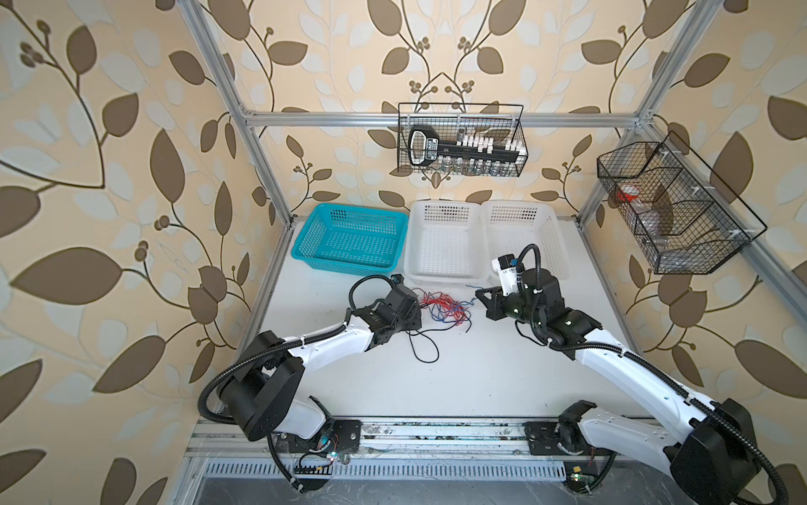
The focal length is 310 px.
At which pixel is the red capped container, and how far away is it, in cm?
(629, 192), 81.7 cm
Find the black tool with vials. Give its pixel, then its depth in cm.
(465, 153), 85.8 cm
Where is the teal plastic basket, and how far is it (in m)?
(363, 240), 1.158 m
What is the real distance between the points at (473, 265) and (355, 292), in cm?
44.5
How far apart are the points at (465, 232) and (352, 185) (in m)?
0.46
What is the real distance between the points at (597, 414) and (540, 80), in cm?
83.8
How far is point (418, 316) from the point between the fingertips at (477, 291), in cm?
16.6
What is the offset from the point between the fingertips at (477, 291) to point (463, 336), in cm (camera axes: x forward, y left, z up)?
11.0, 1.9, -14.7
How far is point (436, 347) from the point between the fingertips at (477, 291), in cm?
22.4
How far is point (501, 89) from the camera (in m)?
0.87
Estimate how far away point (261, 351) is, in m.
0.43
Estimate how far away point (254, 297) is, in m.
1.06
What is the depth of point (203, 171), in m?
0.79
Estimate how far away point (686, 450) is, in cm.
46.3
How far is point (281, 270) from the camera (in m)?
1.09
